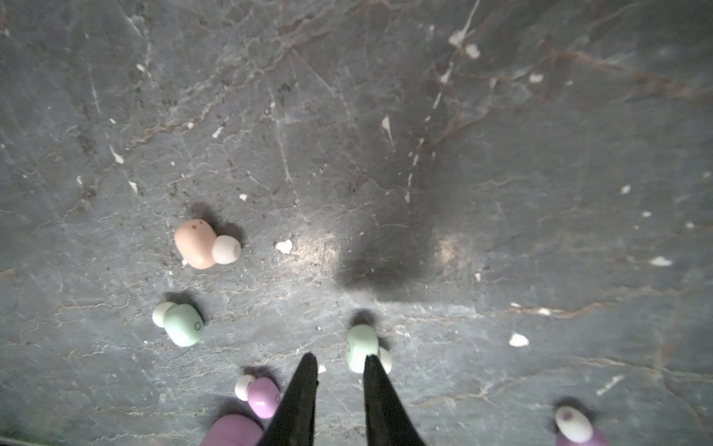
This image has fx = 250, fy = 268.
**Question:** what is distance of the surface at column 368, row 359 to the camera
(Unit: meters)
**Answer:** Roughly 0.088 m from the viewpoint.

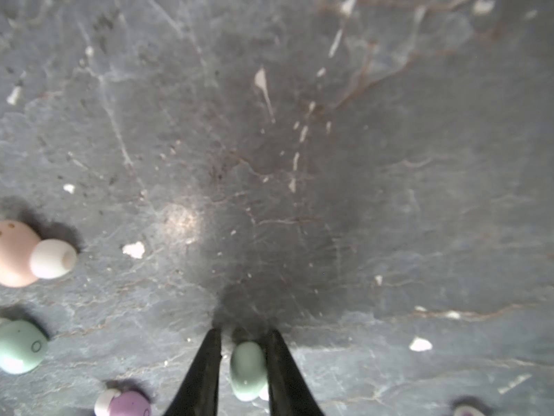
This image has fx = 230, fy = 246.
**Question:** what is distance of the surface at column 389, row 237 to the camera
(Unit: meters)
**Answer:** Roughly 0.077 m from the viewpoint.

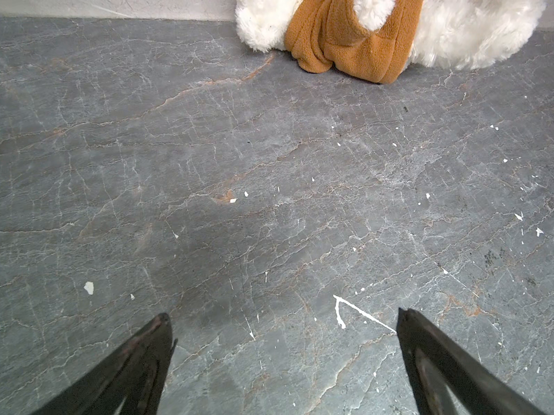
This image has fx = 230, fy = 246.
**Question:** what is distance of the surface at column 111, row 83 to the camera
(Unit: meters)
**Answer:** Roughly 0.273 m from the viewpoint.

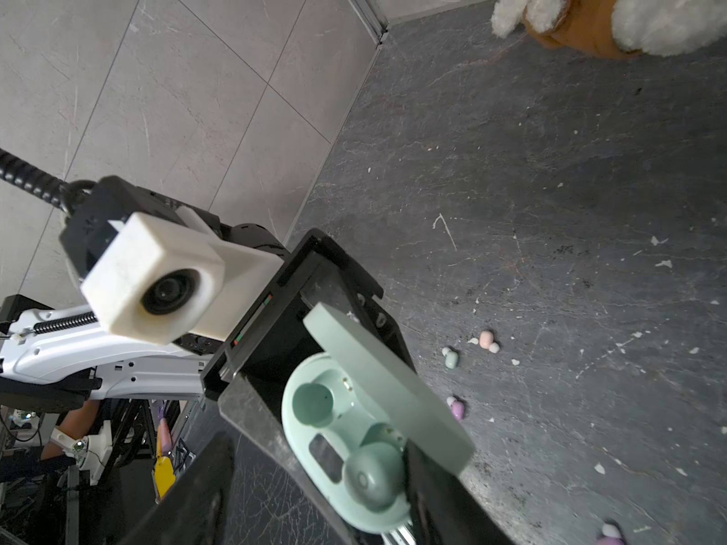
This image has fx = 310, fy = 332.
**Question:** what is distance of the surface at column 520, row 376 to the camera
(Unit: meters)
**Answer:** Roughly 0.395 m from the viewpoint.

